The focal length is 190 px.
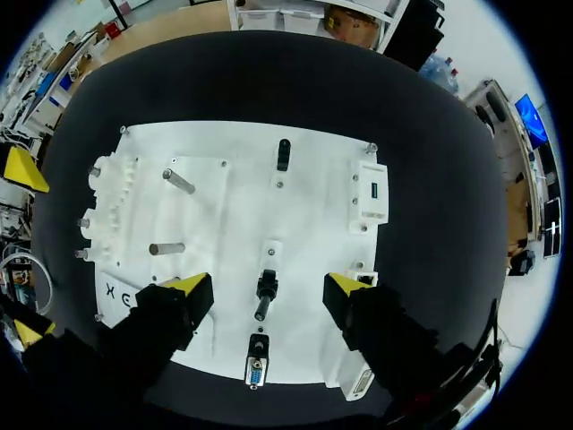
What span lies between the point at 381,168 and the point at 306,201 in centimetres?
6.9

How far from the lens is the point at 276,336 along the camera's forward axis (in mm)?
132

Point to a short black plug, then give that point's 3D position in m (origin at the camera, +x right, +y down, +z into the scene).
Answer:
(265,294), at (-0.007, 0.053, 0.112)

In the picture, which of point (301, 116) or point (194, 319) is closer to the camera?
point (194, 319)

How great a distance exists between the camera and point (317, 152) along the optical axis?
159 millimetres

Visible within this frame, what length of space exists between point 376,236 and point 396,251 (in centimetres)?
3.3

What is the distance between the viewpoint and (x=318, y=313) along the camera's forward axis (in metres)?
0.136

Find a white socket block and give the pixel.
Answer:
[372,202]

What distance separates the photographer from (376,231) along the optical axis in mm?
146

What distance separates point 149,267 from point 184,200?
7.3 cm

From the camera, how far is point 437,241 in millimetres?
153

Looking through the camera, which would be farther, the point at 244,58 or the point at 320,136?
the point at 244,58

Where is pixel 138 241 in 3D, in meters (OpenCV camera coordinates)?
(-0.132, 0.030, 0.144)

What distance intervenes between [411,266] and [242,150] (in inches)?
7.79

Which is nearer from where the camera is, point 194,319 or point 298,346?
point 194,319

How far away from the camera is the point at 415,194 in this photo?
16.0 cm

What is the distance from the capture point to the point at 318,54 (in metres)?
0.191

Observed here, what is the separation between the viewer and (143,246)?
0.470ft

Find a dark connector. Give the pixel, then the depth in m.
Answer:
(256,372), 0.091 m

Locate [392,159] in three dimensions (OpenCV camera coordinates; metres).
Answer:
(0.120, -0.052, 0.166)
